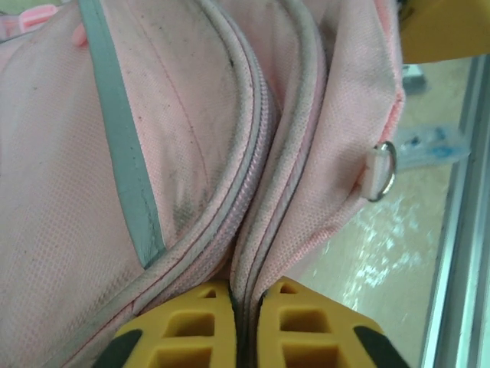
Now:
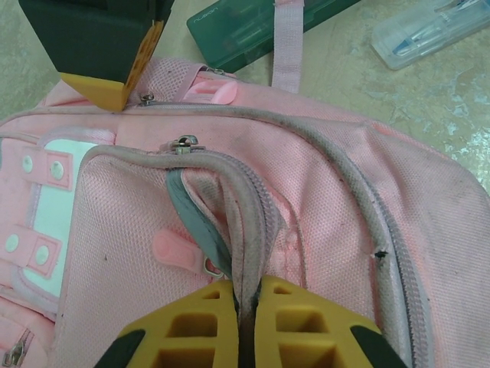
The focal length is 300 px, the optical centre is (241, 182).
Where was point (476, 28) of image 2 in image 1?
[419, 166]
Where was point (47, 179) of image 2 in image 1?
out of view
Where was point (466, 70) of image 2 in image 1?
[408, 197]
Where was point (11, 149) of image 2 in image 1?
out of view
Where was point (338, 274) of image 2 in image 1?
out of view
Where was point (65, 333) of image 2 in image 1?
out of view
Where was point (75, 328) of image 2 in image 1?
out of view
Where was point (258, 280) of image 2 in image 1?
on the gripper
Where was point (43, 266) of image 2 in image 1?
out of view
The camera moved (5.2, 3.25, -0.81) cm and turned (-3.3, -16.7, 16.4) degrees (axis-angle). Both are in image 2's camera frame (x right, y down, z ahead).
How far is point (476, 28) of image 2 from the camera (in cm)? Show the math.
Match in image 1: (419, 166)
Lens distortion: small
With the camera's turn undone = (419, 166) rotated by (3.3, 16.7, -16.4) degrees = (549, 64)
Parallax in x = 549 - 476 = 73 px
Pixels from centre = 549 - 241 = 308 px
Depth = (focal length * move right - pixels from centre * move ahead) / parallax = (300 * 5.2 - 308 * (-0.81)) / 73 = (1560 - (-249.48)) / 73 = 1809.48 / 73 = 24.8 cm
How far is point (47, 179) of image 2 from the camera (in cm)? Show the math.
Match in image 1: out of view, so can't triangulate
Depth by eye ~ 24.2 cm
